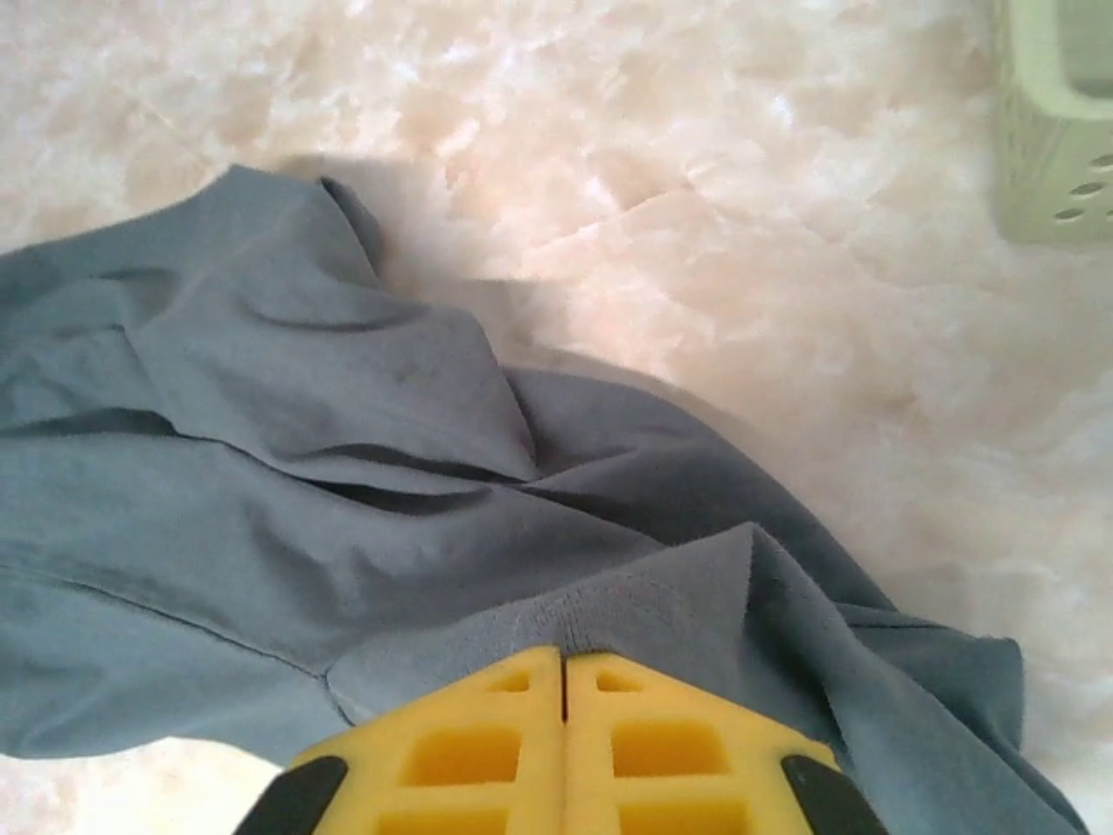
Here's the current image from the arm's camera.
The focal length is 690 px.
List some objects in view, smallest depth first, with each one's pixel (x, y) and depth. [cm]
light green plastic basket: [1053, 58]; 18.1 cm
gray cloth garment: [265, 498]; 27.1 cm

